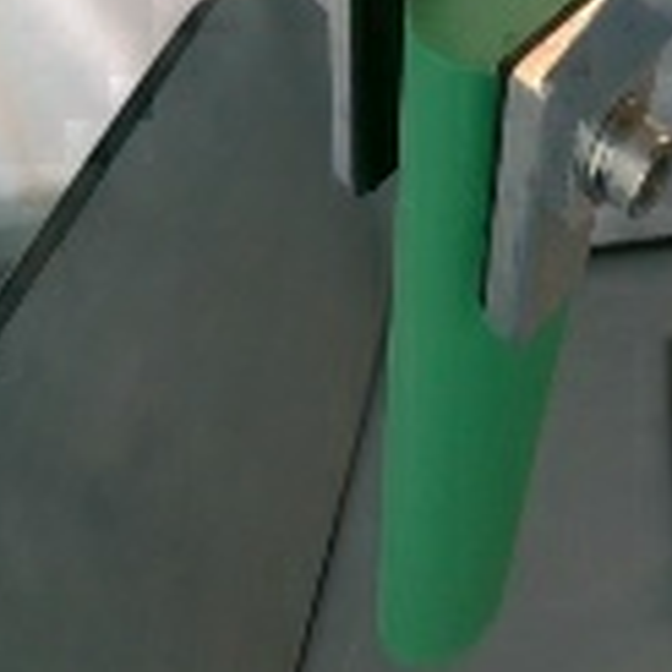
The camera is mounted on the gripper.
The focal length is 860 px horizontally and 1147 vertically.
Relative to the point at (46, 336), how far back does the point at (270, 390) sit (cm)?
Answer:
around 7.7 cm
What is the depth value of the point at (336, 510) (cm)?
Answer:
around 54.6 cm
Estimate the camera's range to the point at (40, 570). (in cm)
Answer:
around 42.2 cm
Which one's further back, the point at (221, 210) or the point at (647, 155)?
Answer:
the point at (221, 210)
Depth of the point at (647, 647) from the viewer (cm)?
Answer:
around 42.9 cm
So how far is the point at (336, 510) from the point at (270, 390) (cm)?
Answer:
around 7.2 cm
